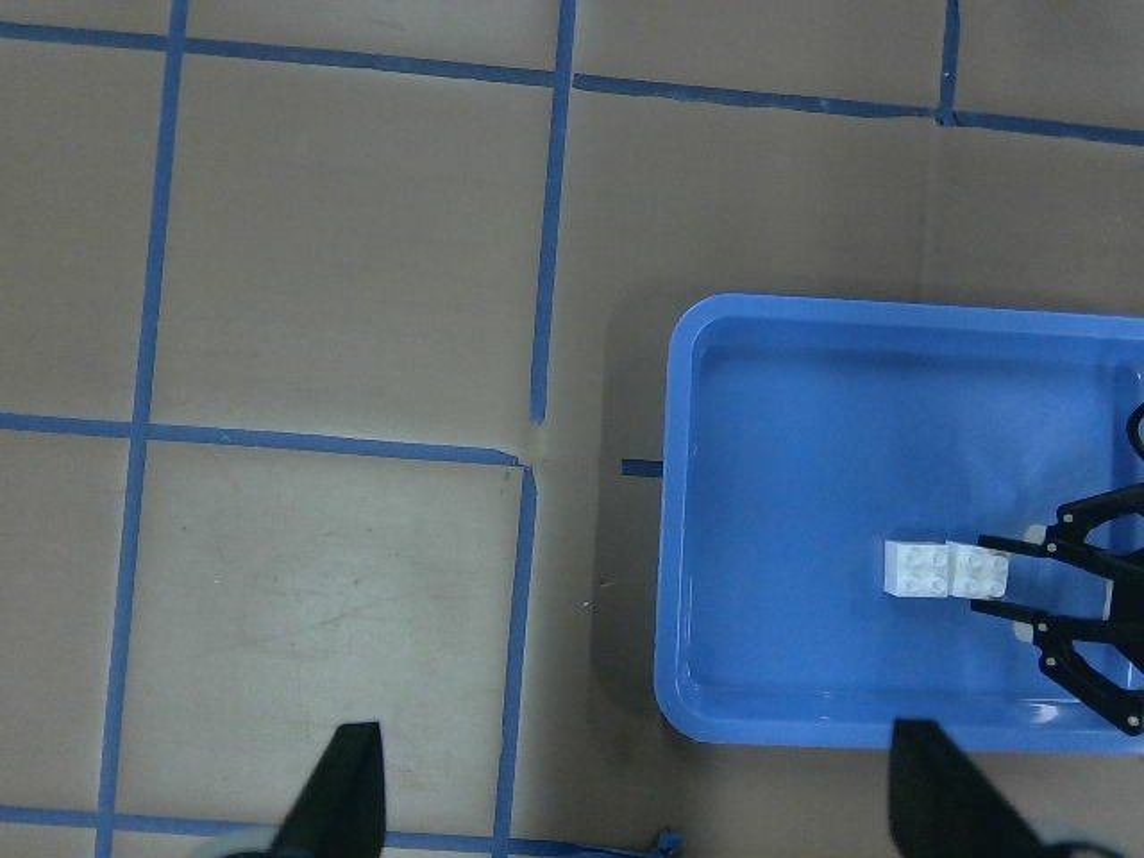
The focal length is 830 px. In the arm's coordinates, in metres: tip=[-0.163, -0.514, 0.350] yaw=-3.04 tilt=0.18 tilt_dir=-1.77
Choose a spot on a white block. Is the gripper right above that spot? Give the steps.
White block: at (916, 563)
Going straight down, the gripper lands at: (571, 558)
Error right in the picture ≈ 0.210 m
Error up in the picture ≈ -0.005 m
Picture right, in the arm's axes = (cos(yaw), sin(yaw)) = (cos(-3.04), sin(-3.04)) = (-0.995, -0.101)
Picture up, in the arm's axes = (-sin(yaw), cos(yaw)) = (0.101, -0.995)
Move = error right × picture right + error up × picture up = 0.210 × (-0.995, -0.101) + (-0.005) × (0.101, -0.995) = (-0.209, -0.016) m
Goal = tip + move = (-0.163, -0.514) + (-0.209, -0.016) = (-0.372, -0.530) m
Length of the move = √((-0.209)² + (-0.016)²) = 0.210 m
Lined up (within 0.02 m)? 0.210 ≥ 0.02, so no
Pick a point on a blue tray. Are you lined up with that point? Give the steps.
Blue tray: at (835, 428)
Going straight down, the gripper lands at: (571, 558)
Error right in the picture ≈ 0.170 m
Error up in the picture ≈ 0.079 m
Picture right, in the arm's axes = (cos(yaw), sin(yaw)) = (cos(-3.04), sin(-3.04)) = (-0.995, -0.101)
Picture up, in the arm's axes = (-sin(yaw), cos(yaw)) = (0.101, -0.995)
Move = error right × picture right + error up × picture up = 0.170 × (-0.995, -0.101) + 0.079 × (0.101, -0.995) = (-0.161, -0.096) m
Goal = tip + move = (-0.163, -0.514) + (-0.161, -0.096) = (-0.324, -0.610) m
Length of the move = √((-0.161)² + (-0.096)²) = 0.187 m
Lined up (within 0.02 m)? 0.187 ≥ 0.02, so no
